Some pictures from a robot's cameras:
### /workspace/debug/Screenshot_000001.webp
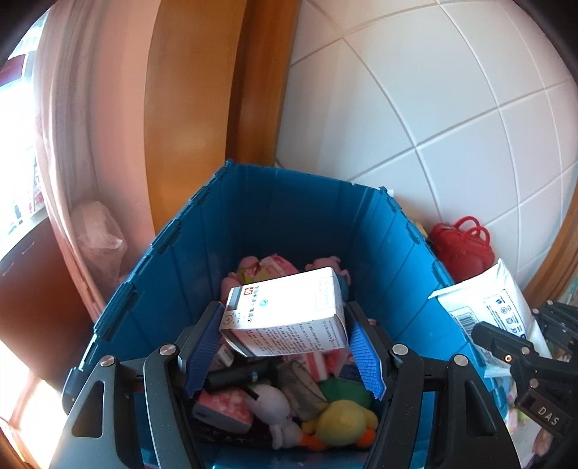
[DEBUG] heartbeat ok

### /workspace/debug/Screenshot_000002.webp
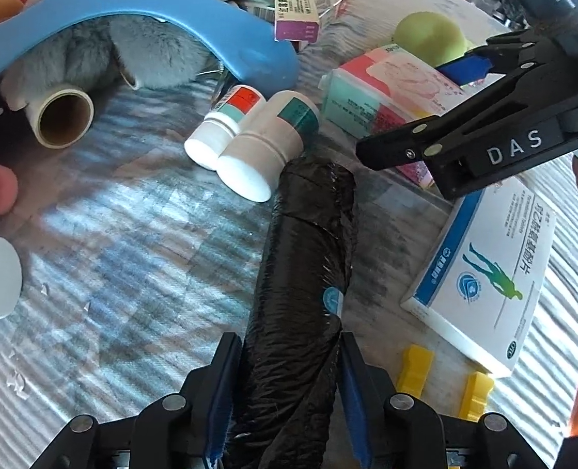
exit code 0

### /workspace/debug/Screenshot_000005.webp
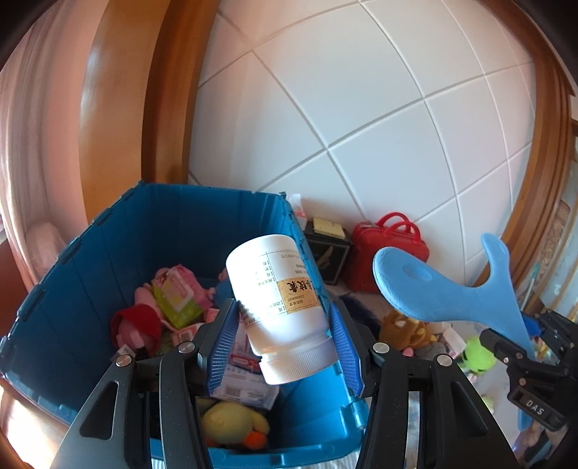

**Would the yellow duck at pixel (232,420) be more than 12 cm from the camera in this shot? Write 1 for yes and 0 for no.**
1

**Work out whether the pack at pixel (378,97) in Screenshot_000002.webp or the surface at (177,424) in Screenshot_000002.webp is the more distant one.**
The pack at pixel (378,97) in Screenshot_000002.webp.

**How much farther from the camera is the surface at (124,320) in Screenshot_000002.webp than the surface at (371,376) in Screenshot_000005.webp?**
7.2 cm.

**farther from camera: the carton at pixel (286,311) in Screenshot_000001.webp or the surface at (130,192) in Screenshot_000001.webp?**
The surface at (130,192) in Screenshot_000001.webp.

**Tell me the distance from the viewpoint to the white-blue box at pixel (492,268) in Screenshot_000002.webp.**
14.1 cm.

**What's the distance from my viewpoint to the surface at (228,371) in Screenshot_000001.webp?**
29.9 cm.

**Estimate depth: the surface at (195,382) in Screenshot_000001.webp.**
7.0 cm.

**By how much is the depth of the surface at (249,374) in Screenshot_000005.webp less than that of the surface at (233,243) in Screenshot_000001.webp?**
21.4 cm.

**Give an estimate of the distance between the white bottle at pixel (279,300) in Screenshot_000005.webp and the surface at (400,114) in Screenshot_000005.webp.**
77.1 cm.

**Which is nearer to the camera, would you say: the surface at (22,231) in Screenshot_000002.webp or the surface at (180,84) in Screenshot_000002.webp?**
The surface at (22,231) in Screenshot_000002.webp.

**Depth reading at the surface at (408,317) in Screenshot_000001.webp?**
31.3 cm.

